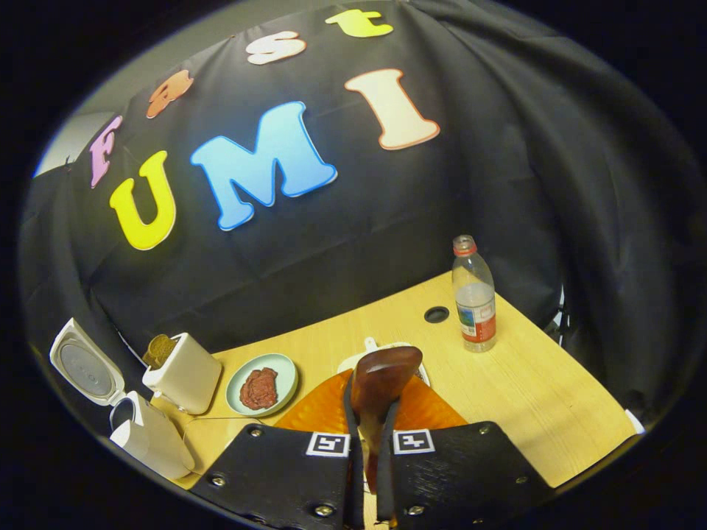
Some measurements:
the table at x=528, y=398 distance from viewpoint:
0.196 meters
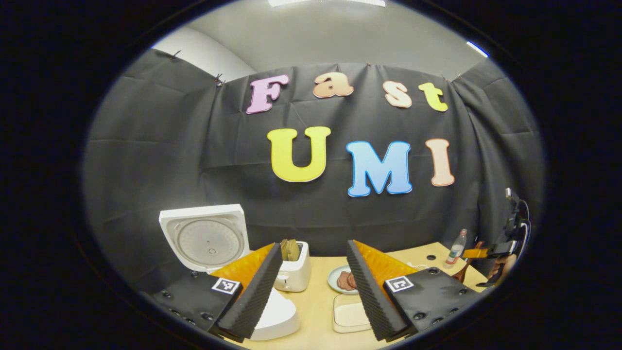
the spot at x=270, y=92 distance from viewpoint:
0.876 meters
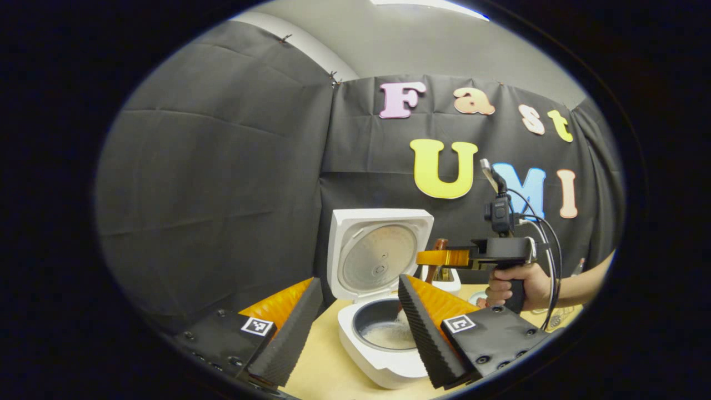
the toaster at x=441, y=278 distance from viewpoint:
0.532 meters
